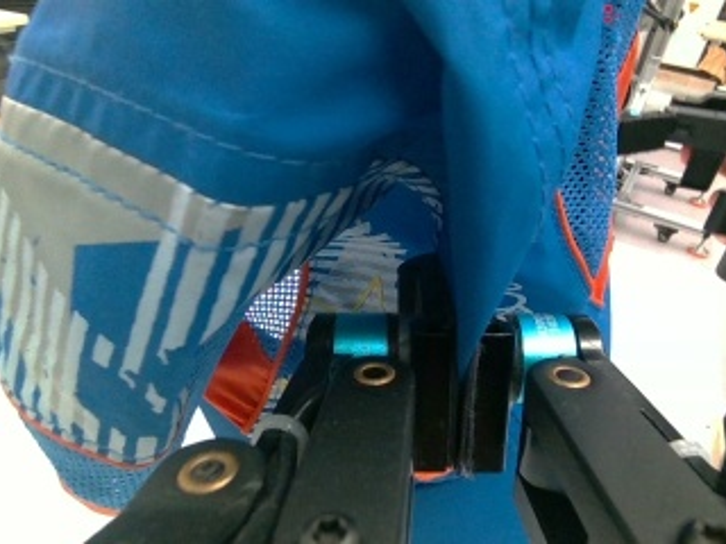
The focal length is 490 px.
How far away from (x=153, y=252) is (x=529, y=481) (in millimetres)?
72

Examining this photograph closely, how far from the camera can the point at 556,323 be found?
8.4 cm

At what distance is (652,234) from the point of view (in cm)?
189.7

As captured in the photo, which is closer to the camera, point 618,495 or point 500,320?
point 618,495

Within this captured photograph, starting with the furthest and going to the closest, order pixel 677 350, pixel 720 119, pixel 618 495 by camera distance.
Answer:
pixel 677 350 → pixel 720 119 → pixel 618 495

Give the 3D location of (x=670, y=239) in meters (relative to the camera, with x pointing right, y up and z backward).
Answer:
(1.231, 0.132, -1.886)

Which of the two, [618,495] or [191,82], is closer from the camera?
[618,495]

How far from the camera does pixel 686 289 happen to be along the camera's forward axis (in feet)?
5.277

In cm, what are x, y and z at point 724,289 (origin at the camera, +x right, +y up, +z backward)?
(126.3, -5.9, -162.8)

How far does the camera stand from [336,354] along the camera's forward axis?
0.082m

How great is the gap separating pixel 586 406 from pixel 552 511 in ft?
0.058

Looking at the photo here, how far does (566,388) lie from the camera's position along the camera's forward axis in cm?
6.8

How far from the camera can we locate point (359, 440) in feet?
0.197

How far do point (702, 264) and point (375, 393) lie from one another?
2.098 meters

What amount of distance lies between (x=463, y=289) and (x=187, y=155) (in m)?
0.048

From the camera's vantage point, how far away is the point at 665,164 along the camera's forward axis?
8.127ft

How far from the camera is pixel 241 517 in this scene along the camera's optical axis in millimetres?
52
